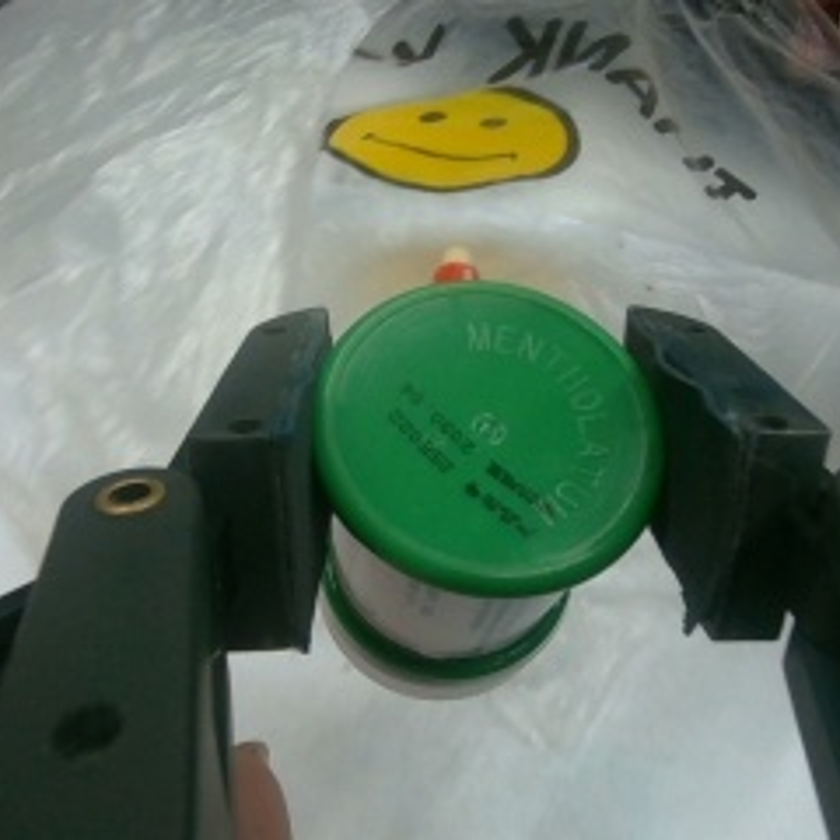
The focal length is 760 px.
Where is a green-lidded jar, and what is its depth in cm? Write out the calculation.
Position in the image: (484, 425)
Edges: (333, 497), (658, 475)
Apparent size = √((658 - 333)² + (497 - 475)²) = 326 px
True size ≈ 3.7 cm
Depth = focal length · true size / apparent size = 760 · 3.7 / 326 = 8.6 cm
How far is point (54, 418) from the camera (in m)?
0.274
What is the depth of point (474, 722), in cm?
21.8
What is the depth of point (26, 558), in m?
0.240
